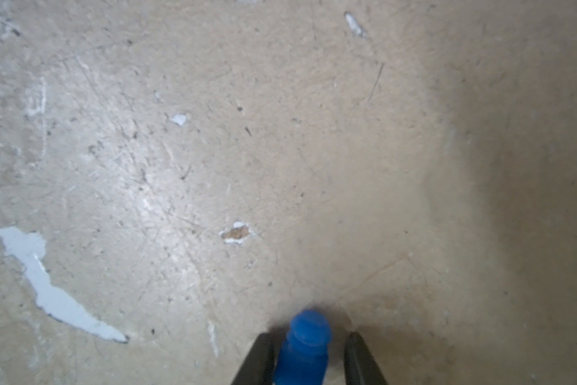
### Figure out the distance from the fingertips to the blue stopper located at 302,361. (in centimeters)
Around 1 centimeter.

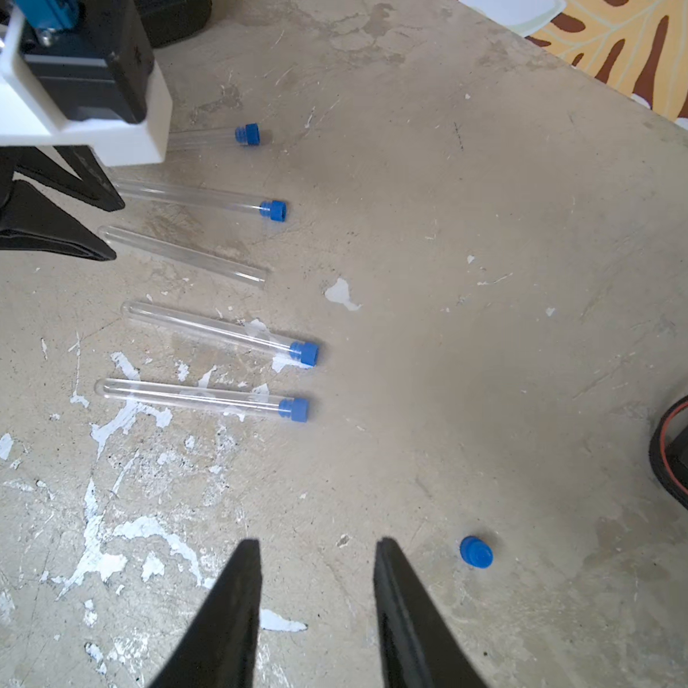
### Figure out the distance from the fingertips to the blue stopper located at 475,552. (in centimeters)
Around 19 centimeters.

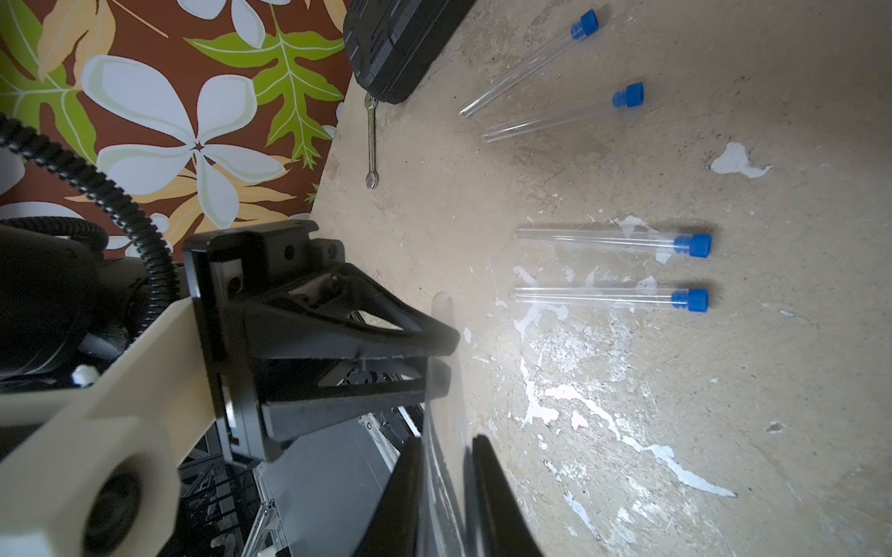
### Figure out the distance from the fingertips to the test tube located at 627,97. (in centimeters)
Around 29 centimeters.

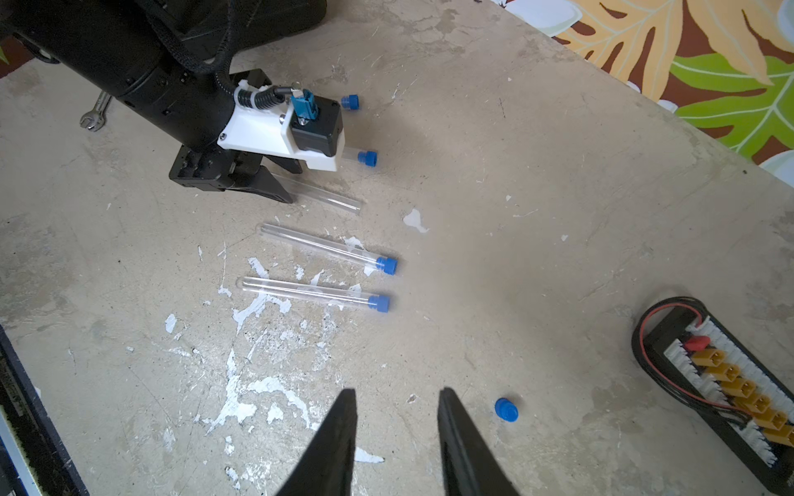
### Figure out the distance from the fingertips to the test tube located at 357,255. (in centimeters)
Around 22 centimeters.

